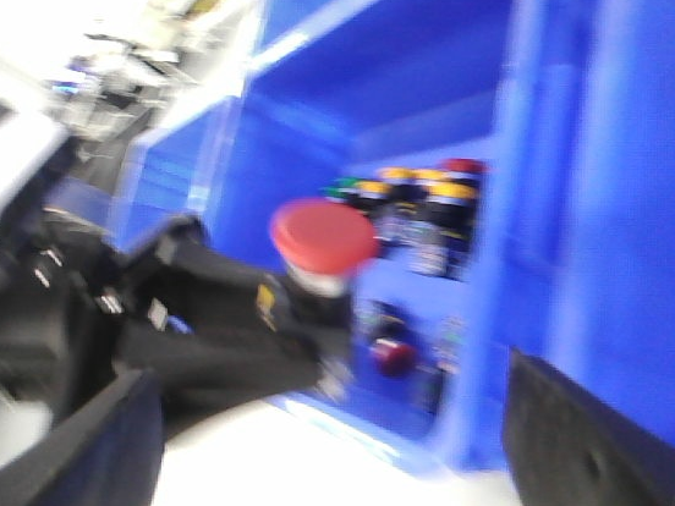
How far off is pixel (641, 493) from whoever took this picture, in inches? around 2.8 in
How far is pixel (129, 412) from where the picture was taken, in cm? around 9.9 cm
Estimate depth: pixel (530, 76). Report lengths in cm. around 28.3 cm
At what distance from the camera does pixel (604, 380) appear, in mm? around 216 mm
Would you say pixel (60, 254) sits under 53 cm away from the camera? yep
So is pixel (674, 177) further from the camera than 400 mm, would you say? nope
